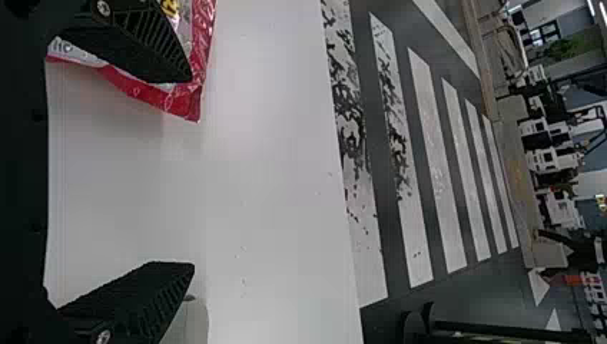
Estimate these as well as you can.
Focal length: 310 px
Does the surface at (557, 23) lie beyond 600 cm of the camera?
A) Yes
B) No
A) Yes
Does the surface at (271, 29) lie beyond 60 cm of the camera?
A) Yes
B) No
B) No
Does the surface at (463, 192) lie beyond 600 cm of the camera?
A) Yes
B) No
B) No
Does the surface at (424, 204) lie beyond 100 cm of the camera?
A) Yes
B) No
A) Yes
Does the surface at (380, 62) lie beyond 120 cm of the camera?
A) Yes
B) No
A) Yes
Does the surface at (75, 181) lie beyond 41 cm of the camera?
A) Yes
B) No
B) No
